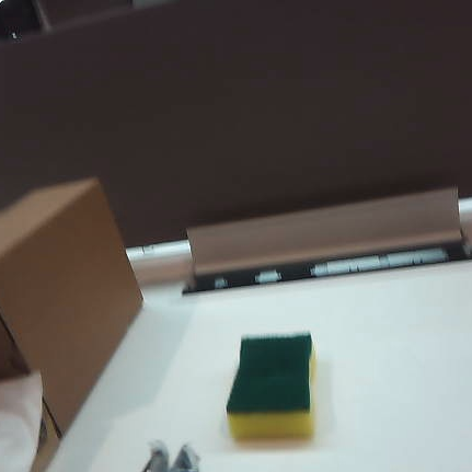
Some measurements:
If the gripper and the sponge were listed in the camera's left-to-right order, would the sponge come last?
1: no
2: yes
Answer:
2: yes
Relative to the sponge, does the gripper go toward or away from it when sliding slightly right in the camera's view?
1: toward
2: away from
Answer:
1: toward
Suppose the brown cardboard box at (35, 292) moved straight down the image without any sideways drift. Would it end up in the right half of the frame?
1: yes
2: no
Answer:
2: no
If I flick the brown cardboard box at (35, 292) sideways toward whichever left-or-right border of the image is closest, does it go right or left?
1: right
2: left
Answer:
2: left
